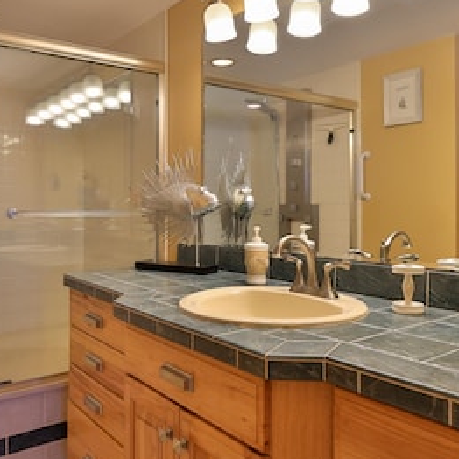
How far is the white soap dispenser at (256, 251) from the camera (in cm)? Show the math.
Opposite edges: (256, 225), (257, 285)
True span ≈ 20.4 cm
Apparent span = √((257 − 256)² + (285 − 225)²) = 60 px
Focal length ≈ 490 px
Depth = focal length × true span ÷ apparent span = 490 × 20.4 ÷ 60 = 166.6 cm
